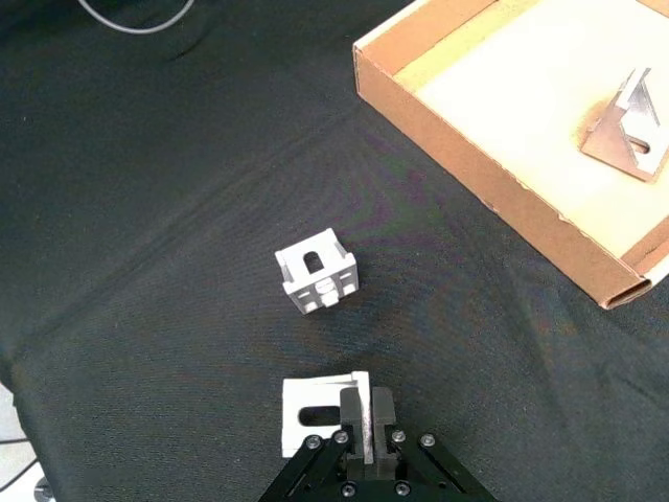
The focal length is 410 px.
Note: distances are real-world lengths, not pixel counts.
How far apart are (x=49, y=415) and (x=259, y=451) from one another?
11.7 cm

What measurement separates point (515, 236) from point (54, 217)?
11.26 inches

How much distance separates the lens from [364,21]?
0.307 meters

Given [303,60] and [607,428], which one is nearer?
[607,428]

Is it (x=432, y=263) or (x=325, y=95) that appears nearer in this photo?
(x=432, y=263)

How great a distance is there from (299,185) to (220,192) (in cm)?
5.1

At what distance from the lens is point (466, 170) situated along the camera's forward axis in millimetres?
233

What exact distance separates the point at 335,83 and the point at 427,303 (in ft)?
0.546

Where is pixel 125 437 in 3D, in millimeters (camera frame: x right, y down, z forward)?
(-106, 95, 209)

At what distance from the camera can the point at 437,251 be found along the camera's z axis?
23.1 centimetres

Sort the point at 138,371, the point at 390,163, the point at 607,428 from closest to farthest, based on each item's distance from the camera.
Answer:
the point at 607,428 < the point at 138,371 < the point at 390,163

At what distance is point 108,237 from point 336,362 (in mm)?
162

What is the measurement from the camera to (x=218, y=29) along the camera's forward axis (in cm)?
31.8

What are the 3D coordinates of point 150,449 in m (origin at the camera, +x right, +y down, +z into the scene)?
(-0.093, 0.099, 0.206)

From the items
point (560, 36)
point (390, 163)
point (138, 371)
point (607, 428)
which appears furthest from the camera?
point (560, 36)

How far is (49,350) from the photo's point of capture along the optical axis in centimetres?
23.1

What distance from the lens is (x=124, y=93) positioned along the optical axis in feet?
0.987

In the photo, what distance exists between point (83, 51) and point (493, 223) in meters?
0.334

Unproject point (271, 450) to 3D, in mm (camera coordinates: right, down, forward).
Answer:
(-31, 97, 200)

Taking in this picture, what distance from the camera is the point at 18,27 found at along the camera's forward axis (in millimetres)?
340

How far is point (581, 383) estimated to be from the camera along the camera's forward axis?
0.198m

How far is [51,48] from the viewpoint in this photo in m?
0.327

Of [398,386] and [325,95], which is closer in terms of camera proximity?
[398,386]
